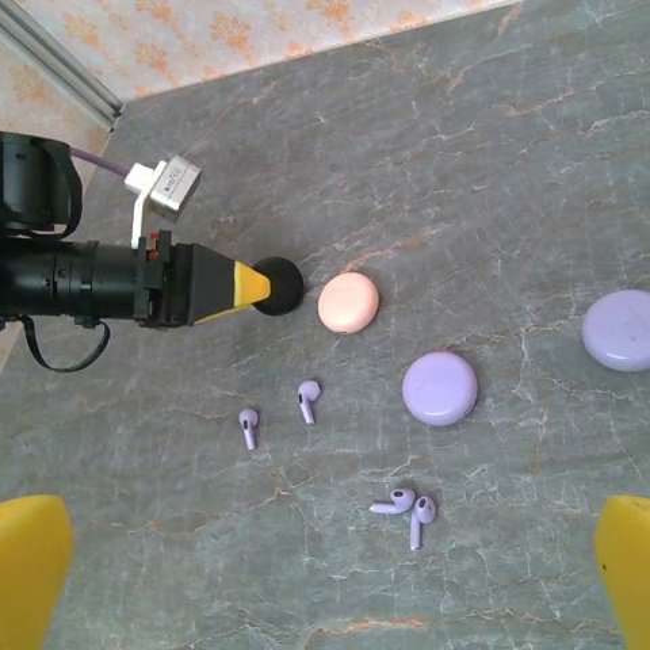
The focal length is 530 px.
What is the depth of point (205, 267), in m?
0.393
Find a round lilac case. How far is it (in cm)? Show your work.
Location: (440, 385)
Edge pixels: (402, 389), (477, 389)
Apparent span = 477 − 402 = 75 px
Physical span ≈ 4.8 cm
Distance from the camera = focal length × physical span / apparent span = 530 × 4.8 / 75 = 33.9 cm
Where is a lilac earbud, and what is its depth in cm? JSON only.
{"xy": [401, 497], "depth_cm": 33.5}
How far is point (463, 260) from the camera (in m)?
0.394
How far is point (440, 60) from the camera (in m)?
0.492
